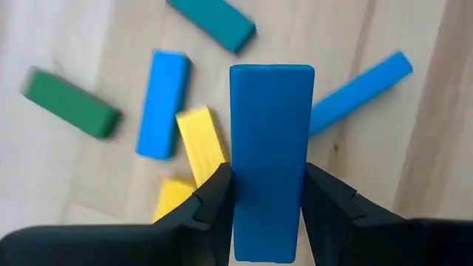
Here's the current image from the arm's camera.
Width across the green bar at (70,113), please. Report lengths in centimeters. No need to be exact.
approx. 3 cm
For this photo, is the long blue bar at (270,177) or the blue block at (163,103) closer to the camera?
the long blue bar
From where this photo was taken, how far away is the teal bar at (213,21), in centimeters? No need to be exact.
approx. 16 cm
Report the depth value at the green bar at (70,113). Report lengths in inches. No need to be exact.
approx. 7 in
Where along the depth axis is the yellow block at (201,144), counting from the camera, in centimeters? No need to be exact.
approx. 16 cm
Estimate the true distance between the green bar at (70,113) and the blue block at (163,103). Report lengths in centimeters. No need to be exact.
approx. 7 cm
